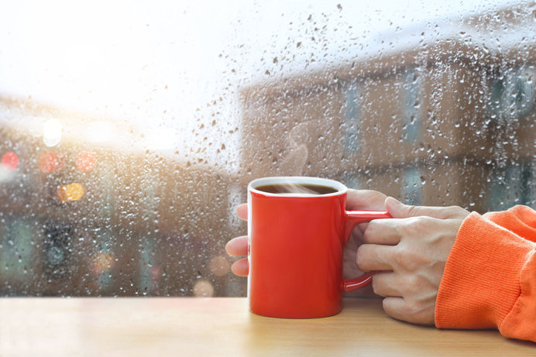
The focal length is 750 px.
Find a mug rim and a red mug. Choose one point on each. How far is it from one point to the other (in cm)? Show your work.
Mug rim: at (297, 181), depth ≈ 65.8 cm
Red mug: at (299, 246), depth ≈ 60.9 cm
Difference across the image ≈ 5.3 cm
Depth difference = 65.8 − 60.9 = 4.9 cm
Straight-line distance = √(difference across the image² + depth difference²) = √(5.3² + 4.9²) = 7.2 cm
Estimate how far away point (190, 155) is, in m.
0.777
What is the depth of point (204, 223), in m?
0.780
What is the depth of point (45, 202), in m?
0.773
